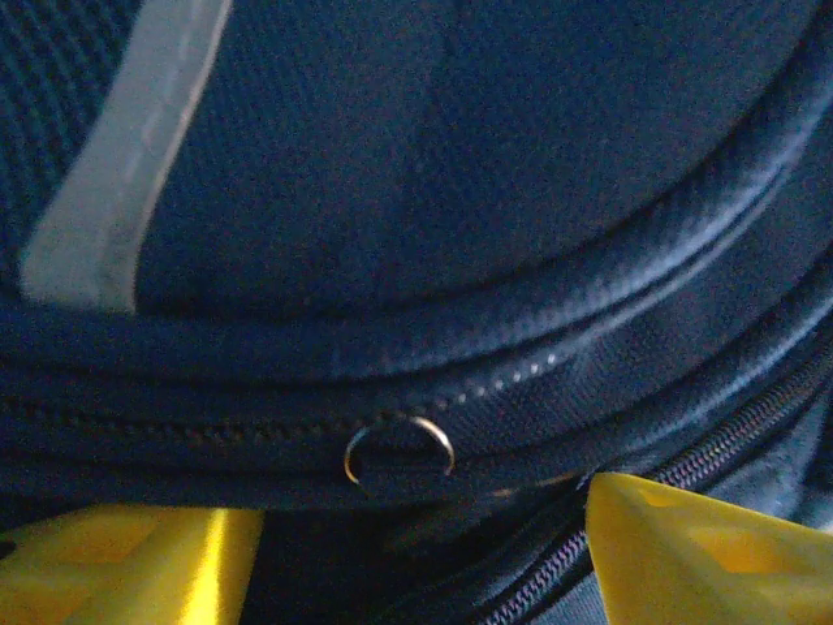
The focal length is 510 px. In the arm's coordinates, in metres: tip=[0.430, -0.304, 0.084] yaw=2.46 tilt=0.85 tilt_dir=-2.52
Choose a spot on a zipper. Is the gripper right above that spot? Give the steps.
Zipper: at (756, 423)
Spot straight below the gripper: (423, 498)
Offset right in the picture: about 0.065 m
Offset up in the picture: about 0.014 m
Picture right, in the arm's axes = (cos(yaw), sin(yaw)) = (cos(2.46), sin(2.46)) = (-0.777, 0.630)
Picture up, in the arm's axes = (-sin(yaw), cos(yaw)) = (-0.630, -0.777)
Move = offset right * picture right + offset up * picture up = 0.065 * (-0.777, 0.630) + 0.014 * (-0.630, -0.777) = (-0.059, 0.030) m
Target = tip + move = (0.430, -0.304) + (-0.059, 0.030) = (0.371, -0.274) m
Length of the move = sqrt((-0.059)^2 + 0.030^2) = 0.066 m
Lined up (within 0.02 m)? 0.066 >= 0.02, so no
